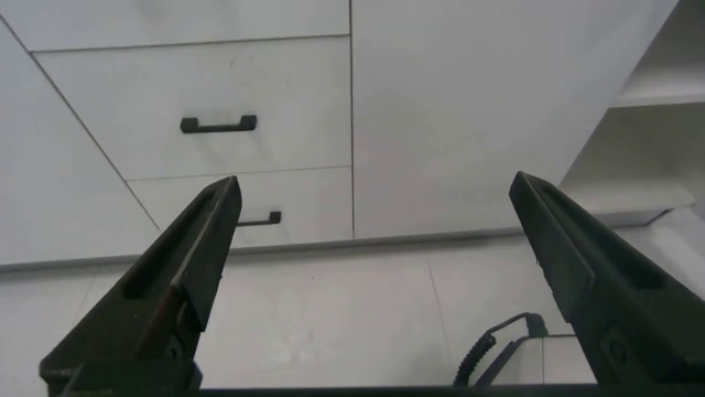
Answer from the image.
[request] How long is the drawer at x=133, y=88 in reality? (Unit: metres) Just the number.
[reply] 0.373
